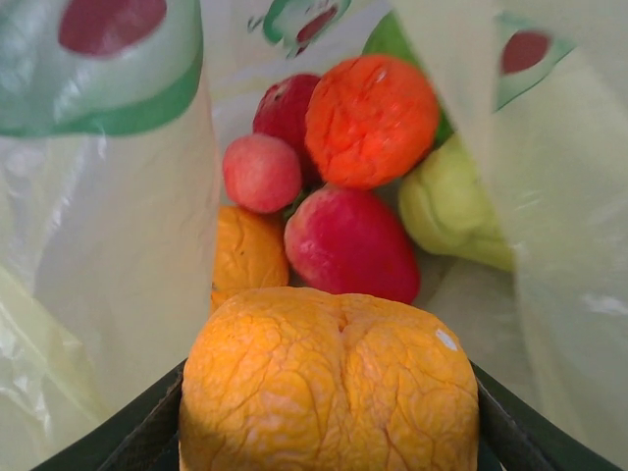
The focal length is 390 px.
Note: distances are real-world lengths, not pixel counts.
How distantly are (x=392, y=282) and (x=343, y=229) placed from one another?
0.03 m

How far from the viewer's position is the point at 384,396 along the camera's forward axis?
6.6 centimetres

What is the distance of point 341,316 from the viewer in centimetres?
7.9

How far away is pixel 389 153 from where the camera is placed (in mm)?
160

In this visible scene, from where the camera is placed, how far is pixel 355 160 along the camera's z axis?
0.17 meters

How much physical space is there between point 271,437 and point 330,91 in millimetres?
140

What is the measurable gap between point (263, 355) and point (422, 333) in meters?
0.03

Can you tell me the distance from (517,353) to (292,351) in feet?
0.48

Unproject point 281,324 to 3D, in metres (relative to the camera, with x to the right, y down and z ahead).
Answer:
(-0.007, 0.017, 0.073)

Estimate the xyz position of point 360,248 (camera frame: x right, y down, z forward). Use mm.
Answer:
(20, 6, 183)

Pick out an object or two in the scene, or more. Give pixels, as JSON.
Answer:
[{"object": "plastic bag", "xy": [109, 246]}]

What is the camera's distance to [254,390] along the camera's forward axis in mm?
65

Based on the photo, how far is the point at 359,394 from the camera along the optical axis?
66 millimetres

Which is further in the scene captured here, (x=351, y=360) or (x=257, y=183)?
(x=257, y=183)

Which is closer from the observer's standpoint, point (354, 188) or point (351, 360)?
point (351, 360)

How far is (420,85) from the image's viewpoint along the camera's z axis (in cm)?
15.9

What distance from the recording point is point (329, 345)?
70mm
